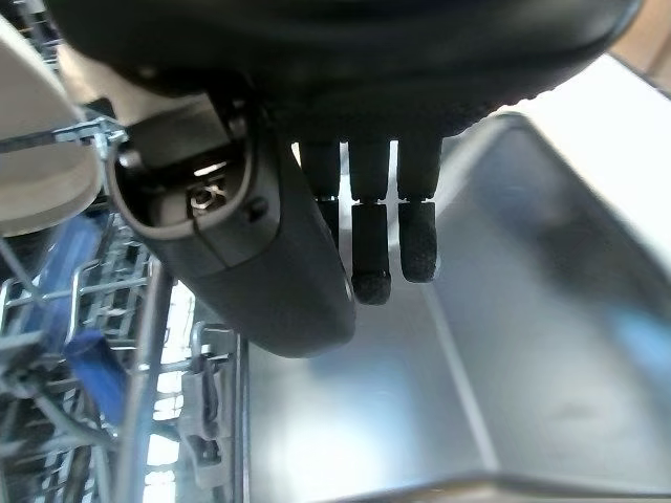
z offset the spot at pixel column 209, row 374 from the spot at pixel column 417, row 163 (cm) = 6.1
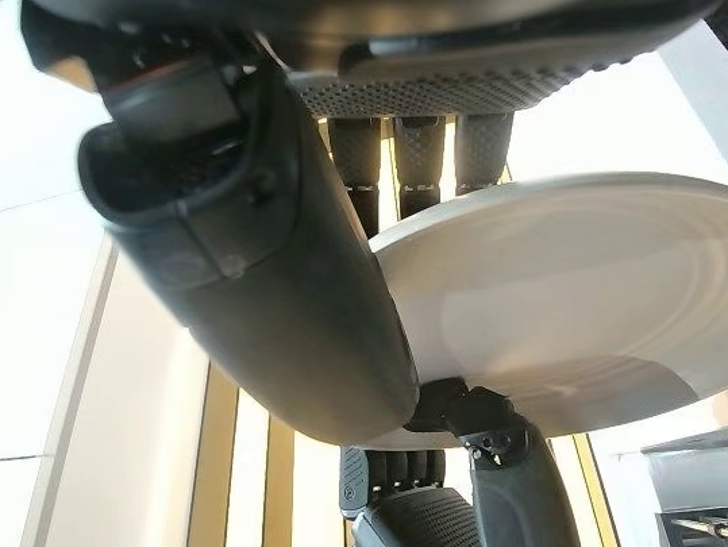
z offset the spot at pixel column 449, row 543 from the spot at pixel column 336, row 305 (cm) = 13.9
